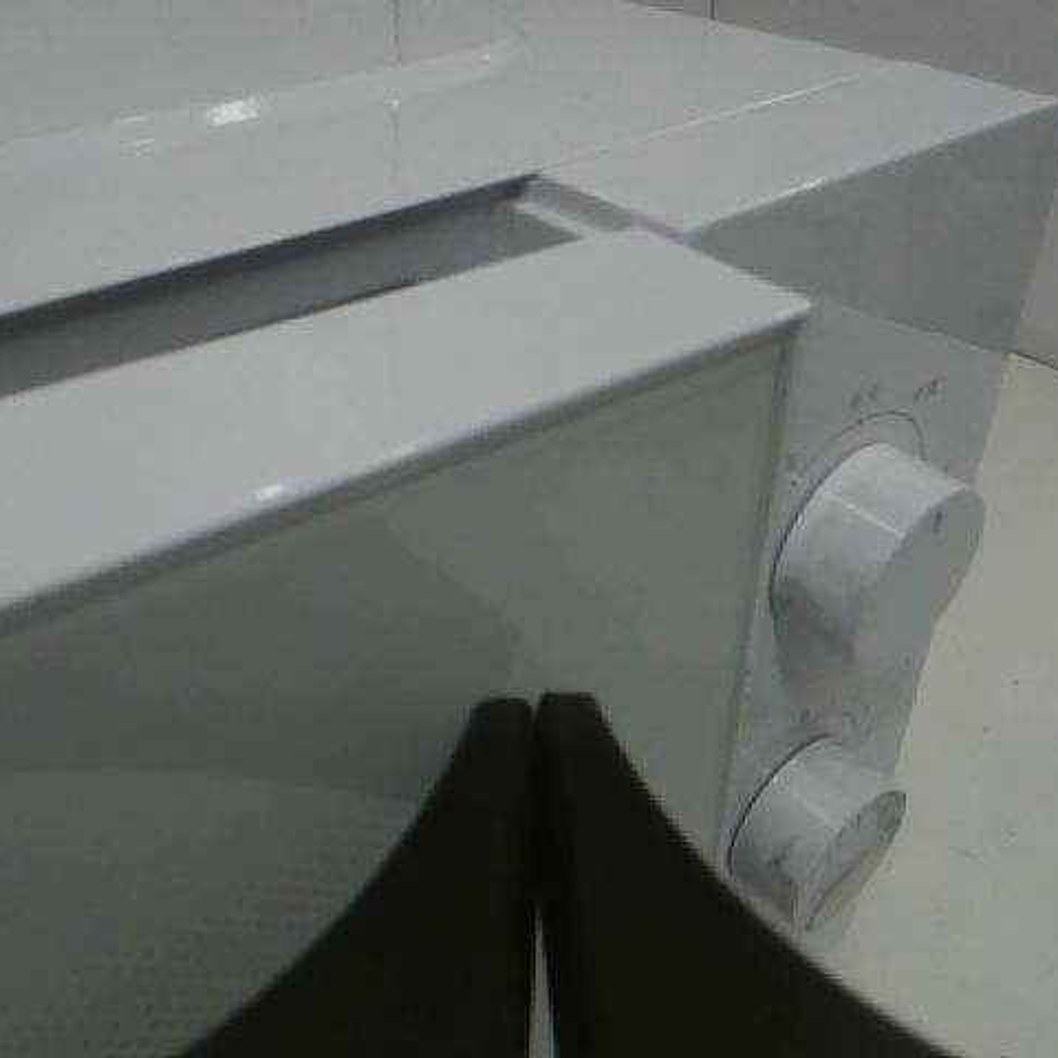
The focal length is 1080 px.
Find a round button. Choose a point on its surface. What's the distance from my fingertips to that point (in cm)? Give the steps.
Where the fingertips would meet: at (519, 767), depth ≈ 12.1 cm
Round button: at (821, 825), depth ≈ 24.8 cm
Ahead = object depth − fingertip depth = 24.8 − 12.1 = 12.7 cm
Right of the fingertips ≈ 6.8 cm
Down from the fingertips ≈ 4.6 cm
Distance = √(ahead² + right² + down²) = √(12.7² + 6.8² + 4.6²) = 15.1 cm
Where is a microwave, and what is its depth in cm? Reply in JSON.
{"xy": [571, 380], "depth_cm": 11.7}
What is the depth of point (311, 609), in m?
0.10
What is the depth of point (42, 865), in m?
0.10
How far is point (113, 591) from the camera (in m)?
0.09
